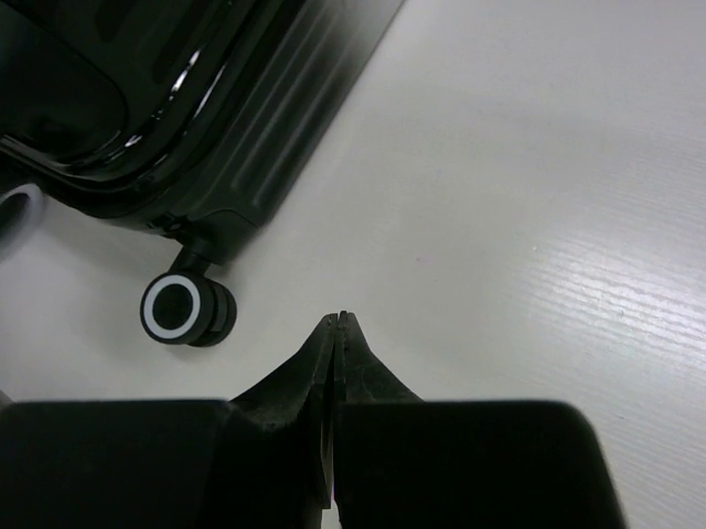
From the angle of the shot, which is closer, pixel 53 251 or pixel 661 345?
pixel 661 345

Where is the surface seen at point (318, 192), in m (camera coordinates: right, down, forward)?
(-0.030, -0.061, 0.352)

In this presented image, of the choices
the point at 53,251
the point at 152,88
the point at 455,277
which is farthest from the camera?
the point at 53,251

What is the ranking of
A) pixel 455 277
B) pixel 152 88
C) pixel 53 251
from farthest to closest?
1. pixel 53 251
2. pixel 455 277
3. pixel 152 88

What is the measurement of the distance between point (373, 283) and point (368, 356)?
0.212 m

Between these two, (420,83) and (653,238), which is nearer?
(653,238)

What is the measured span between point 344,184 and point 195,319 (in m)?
0.151

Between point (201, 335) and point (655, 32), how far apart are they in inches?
15.25

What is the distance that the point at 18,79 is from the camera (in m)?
0.179

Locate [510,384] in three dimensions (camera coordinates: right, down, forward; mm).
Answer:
(96, 72, 268)

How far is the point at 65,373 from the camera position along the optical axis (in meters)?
0.392

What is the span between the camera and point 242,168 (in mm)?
299

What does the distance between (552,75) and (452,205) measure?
120mm

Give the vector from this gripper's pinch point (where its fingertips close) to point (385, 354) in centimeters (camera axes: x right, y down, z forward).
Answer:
(2.6, 4.0, 15.0)

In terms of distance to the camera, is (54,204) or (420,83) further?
(54,204)

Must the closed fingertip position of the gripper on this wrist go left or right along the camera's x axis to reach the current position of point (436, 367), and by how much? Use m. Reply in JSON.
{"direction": "right", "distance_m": 0.058}

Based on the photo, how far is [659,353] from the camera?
0.246 metres

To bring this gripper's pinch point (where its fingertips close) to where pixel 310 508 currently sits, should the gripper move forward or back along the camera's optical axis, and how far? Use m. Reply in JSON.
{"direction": "back", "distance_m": 0.080}

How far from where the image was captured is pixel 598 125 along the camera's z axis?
11.52 inches

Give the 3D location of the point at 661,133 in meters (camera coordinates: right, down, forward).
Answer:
(0.197, -0.086, 0.278)

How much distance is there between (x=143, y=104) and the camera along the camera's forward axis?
0.216 meters

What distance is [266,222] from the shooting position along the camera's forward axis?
36.1 centimetres

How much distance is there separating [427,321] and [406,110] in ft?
0.552

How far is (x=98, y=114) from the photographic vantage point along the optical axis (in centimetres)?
20.6

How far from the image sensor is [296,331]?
1.069 feet

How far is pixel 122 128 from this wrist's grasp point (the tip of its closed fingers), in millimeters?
157

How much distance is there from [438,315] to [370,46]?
237 mm
